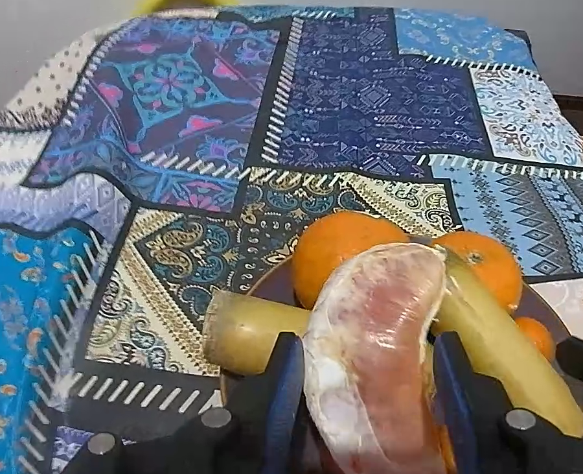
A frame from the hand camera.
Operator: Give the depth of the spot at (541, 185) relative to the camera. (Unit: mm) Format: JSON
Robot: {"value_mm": 307}
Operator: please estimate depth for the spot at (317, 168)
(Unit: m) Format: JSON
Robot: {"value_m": 0.317}
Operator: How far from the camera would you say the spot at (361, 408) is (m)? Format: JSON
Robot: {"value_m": 0.116}
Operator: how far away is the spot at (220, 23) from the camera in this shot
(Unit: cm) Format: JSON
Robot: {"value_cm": 42.7}
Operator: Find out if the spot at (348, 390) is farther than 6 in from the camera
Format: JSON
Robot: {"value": false}
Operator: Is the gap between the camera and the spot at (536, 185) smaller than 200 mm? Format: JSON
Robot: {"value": false}
